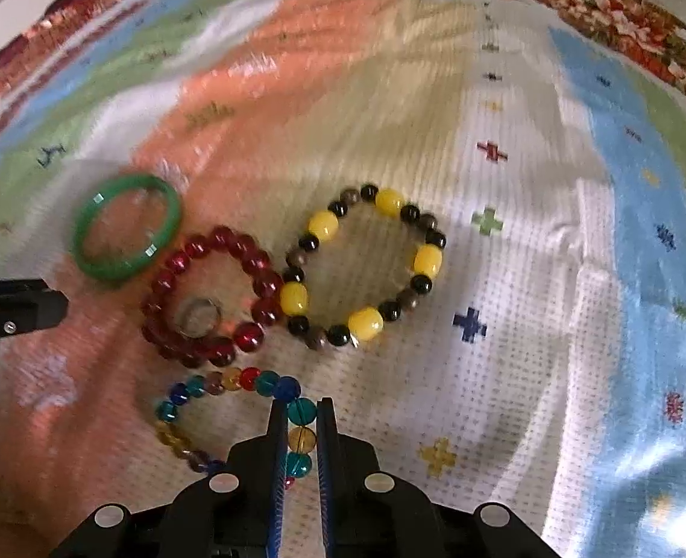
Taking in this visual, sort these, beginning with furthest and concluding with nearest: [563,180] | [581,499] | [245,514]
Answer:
[563,180]
[581,499]
[245,514]

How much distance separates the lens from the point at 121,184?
20.7 centimetres

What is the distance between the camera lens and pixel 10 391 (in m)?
0.135

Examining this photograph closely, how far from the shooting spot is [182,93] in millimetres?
251

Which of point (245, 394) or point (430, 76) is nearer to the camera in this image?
point (245, 394)

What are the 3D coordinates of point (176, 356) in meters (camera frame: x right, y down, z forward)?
(-0.073, 0.033, 0.148)

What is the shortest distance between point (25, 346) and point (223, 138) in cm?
17.6

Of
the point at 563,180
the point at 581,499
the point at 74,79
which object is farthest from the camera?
the point at 74,79

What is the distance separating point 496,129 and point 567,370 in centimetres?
15.5

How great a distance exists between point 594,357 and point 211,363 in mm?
178

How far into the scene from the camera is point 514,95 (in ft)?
0.788

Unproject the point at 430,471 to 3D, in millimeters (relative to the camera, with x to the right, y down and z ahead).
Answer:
(35, 72, 126)

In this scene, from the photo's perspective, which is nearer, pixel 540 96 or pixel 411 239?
pixel 411 239

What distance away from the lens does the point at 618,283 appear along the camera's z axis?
0.161 metres

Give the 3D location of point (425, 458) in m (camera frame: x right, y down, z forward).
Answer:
(0.033, 0.068, 0.128)

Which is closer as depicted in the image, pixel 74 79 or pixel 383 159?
pixel 383 159

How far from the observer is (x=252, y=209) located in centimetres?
18.9

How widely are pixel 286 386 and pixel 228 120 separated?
192 mm

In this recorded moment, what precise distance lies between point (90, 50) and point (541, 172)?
546 mm

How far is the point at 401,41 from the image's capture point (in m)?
0.287

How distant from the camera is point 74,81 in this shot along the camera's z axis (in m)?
0.304

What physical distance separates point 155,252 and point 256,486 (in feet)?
0.481

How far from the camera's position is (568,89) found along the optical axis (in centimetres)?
25.6
